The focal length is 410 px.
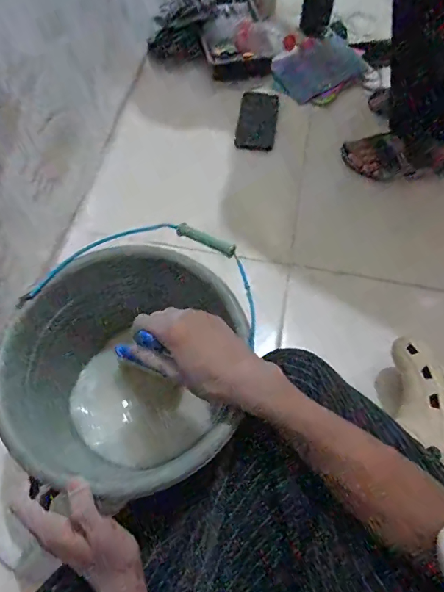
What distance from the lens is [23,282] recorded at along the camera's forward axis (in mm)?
624

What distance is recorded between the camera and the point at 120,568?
36.6 centimetres

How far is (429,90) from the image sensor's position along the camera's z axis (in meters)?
0.730

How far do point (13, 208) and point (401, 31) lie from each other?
0.708 m

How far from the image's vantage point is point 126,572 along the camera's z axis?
367 millimetres

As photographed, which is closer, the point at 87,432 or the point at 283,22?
the point at 87,432

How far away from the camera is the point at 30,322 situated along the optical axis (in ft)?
1.492

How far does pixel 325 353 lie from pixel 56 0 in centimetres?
68.9

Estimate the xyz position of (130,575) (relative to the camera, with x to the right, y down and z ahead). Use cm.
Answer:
(-8.2, 25.2, 36.7)

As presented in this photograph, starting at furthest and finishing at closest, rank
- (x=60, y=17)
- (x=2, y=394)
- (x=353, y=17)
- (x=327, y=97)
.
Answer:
(x=353, y=17) → (x=327, y=97) → (x=60, y=17) → (x=2, y=394)

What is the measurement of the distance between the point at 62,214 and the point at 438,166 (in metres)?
0.696

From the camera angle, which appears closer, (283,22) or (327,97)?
(327,97)

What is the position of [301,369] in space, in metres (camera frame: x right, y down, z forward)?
(0.085, 0.079, 0.437)

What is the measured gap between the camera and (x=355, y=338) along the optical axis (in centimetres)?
67.0

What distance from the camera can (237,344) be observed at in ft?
1.328

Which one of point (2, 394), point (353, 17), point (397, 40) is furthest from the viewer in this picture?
point (353, 17)

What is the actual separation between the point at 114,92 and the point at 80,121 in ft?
0.486

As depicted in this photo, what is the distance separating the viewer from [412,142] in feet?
2.559

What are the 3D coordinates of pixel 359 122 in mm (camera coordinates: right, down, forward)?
(287, -364, 854)

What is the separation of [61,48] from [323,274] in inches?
21.97

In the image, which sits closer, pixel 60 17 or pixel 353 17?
pixel 60 17

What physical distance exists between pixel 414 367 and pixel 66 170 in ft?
2.036

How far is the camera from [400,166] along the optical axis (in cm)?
80.2
